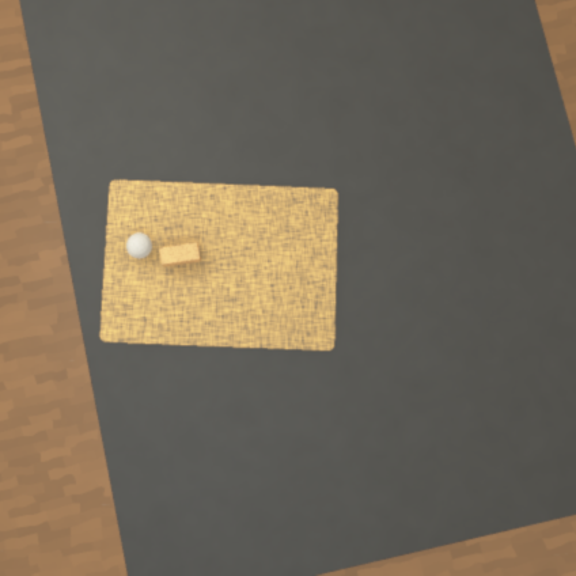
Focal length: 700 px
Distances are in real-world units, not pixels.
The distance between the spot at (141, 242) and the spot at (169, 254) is 46 mm.
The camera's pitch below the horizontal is 84 degrees.
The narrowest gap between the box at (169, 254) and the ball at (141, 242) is 14 mm.
